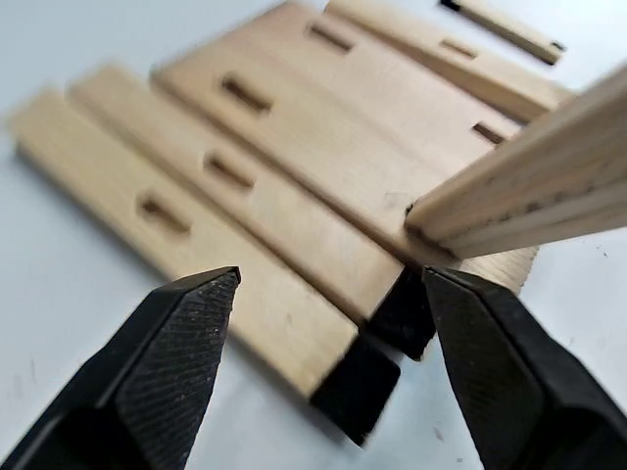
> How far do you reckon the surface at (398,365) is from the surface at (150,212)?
Straight line: 13.9cm.
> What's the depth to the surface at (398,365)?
About 13.8cm.
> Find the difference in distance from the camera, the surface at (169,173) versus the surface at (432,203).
The surface at (169,173) is 2.3cm farther back.
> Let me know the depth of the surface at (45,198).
It's about 14.7cm away.
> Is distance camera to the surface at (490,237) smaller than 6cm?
No.
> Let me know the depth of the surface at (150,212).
Estimated at 14.5cm.
